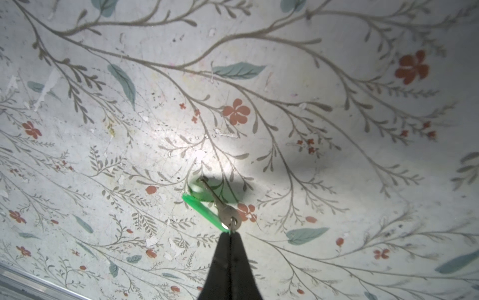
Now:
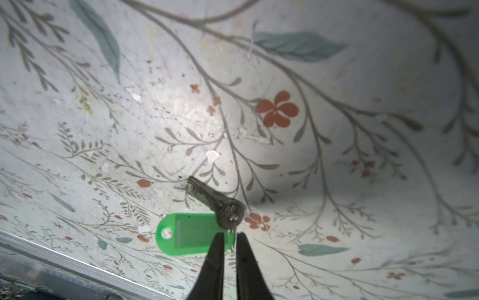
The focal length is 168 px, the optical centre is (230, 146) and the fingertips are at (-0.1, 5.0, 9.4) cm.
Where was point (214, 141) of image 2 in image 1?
[199, 142]
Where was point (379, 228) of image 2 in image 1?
[342, 200]
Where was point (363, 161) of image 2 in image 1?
[305, 139]
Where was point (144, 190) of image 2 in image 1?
[151, 197]
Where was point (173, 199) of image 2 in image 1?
[174, 202]
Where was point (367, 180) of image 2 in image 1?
[314, 155]
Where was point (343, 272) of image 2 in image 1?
[334, 259]
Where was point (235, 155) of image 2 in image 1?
[216, 151]
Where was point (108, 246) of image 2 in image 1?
[119, 270]
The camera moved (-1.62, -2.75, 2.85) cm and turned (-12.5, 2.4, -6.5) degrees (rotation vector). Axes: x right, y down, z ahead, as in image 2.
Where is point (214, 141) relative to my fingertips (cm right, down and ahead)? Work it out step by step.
Same point in image 1: (199, 142)
Lens distortion: small
Corrected for the turn = (199, 142) rotated by (12.5, -2.4, 6.5) degrees = (193, 100)
Disparity in y = 100 - 141 = -41 px
Pixels from centre = 100 - 146 = -46 px
Depth = (focal length * move down - pixels from centre * move ahead) / disparity = (168 * (-2.75) - (-46) * 2.85) / (-41) = (-462 - (-131.1)) / (-41) = -330.9 / (-41) = 8.1 cm
Right of the camera = (x - centre x) * depth / focal length = (214 - 230) * 8.1 / 168 = -0.8 cm
Down from the camera = (y - centre y) * depth / focal length = (141 - 146) * 8.1 / 168 = -0.2 cm
Offset = (right, down, depth) - fingertips = (-0.8, -0.2, 8.1) - (-0.1, 5.0, 9.4) = (-0.7, -5.2, -1.3) cm
Between the fingers? no
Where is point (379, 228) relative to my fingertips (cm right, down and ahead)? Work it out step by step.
Same point in image 1: (342, 200)
Lens distortion: small
Corrected for the turn = (342, 200) rotated by (12.5, -2.4, 6.5) degrees = (323, 172)
Disparity in x = 323 - 379 = -56 px
Pixels from centre = 323 - 230 = 93 px
Depth = (focal length * move right - pixels from centre * move ahead) / disparity = (168 * (-1.62) - 93 * 2.85) / (-56) = (-272.16 - 265.05) / (-56) = -537.21 / (-56) = 9.6 cm
Right of the camera ~ 8.5 cm
Down from the camera ~ 4.4 cm
Offset = (right, down, depth) - fingertips = (8.5, 4.4, 9.6) - (-0.1, 5.0, 9.4) = (8.6, -0.6, 0.2) cm
Between the fingers? no
